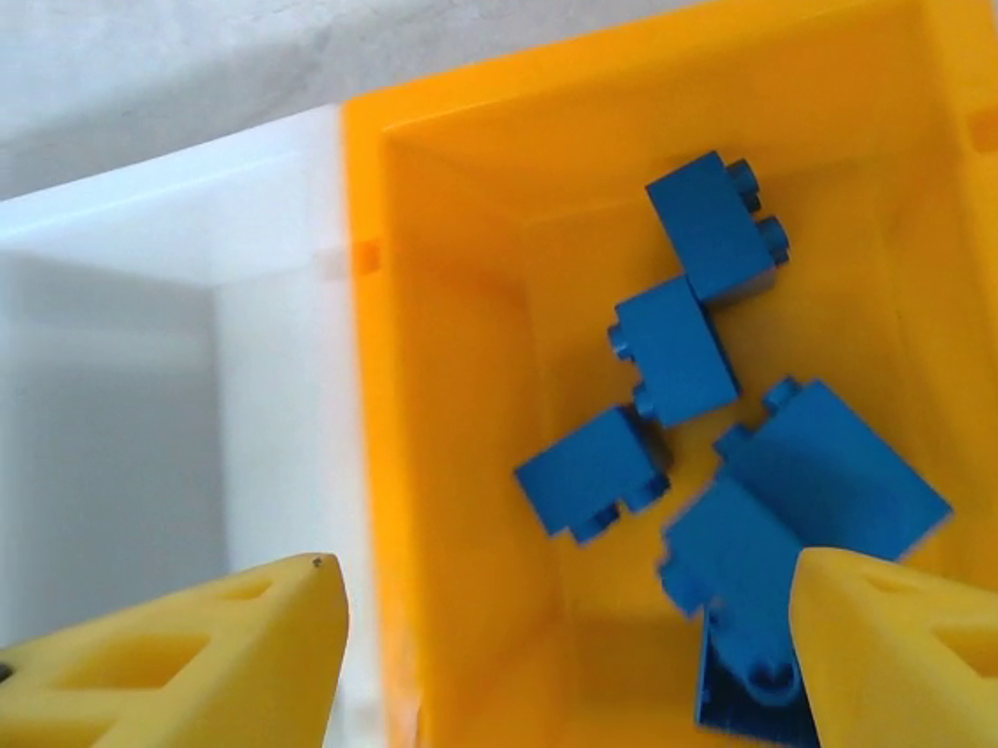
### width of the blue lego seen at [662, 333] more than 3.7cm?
No.

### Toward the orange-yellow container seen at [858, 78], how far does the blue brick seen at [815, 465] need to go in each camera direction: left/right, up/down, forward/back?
0.4cm right, 8.0cm up and 1.1cm back.

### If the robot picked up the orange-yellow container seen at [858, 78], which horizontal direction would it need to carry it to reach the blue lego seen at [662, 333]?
Left.

